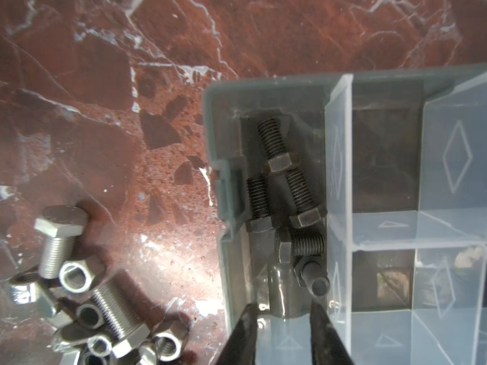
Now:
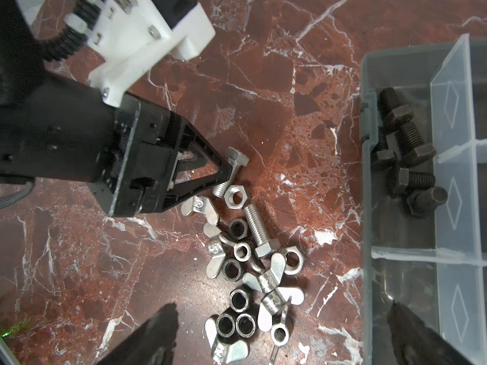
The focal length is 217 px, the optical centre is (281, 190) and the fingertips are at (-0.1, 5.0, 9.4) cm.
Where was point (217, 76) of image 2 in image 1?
[1, 76]
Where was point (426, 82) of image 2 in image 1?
[318, 106]
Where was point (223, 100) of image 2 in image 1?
[25, 121]
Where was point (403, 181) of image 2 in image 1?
[283, 258]
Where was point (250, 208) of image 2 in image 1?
[102, 289]
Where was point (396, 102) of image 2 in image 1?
[279, 143]
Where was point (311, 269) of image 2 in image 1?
[197, 342]
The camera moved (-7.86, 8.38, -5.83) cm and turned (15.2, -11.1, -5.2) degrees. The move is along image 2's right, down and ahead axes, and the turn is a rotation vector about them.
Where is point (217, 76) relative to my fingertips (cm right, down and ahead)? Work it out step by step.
Same point in image 1: (1, 76)
Lens distortion: small
Without the rotation = (1, 76) rotated by (-15.2, 11.1, 5.2) degrees = (115, 138)
Disparity in x = 115 - 217 = -102 px
Pixels from centre = 115 - 281 = -166 px
Depth = (focal length * move right - pixels from centre * move ahead) / disparity = (217 * (-7.86) - (-166) * (-5.83)) / (-102) = (-1705.62 - 967.78) / (-102) = -2673.4 / (-102) = 26.2 cm
Right of the camera: about -7.7 cm
Down from the camera: about -12.9 cm
From the fingertips = (right, down, depth) - fingertips = (-7.7, -12.9, 26.2) - (-0.1, 5.0, 9.4) = (-7.6, -17.9, 16.8) cm
Between the fingers? no
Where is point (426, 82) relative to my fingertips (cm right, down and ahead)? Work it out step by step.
Same point in image 1: (318, 106)
Lens distortion: small
Without the rotation = (318, 106) rotated by (-15.2, 11.1, 5.2) degrees = (365, 170)
Disparity in y = 170 - 82 = 88 px
Pixels from centre = 170 - 190 = -20 px
Depth = (focal length * move down - pixels from centre * move ahead) / disparity = (217 * 8.38 - (-20) * (-5.83)) / 88 = (1818.46 - 116.6) / 88 = 1701.86 / 88 = 19.3 cm
Right of the camera: about 13.0 cm
Down from the camera: about -9.0 cm
From the fingertips = (right, down, depth) - fingertips = (13.0, -9.0, 19.3) - (-0.1, 5.0, 9.4) = (13.1, -14.0, 9.9) cm
Between the fingers? no
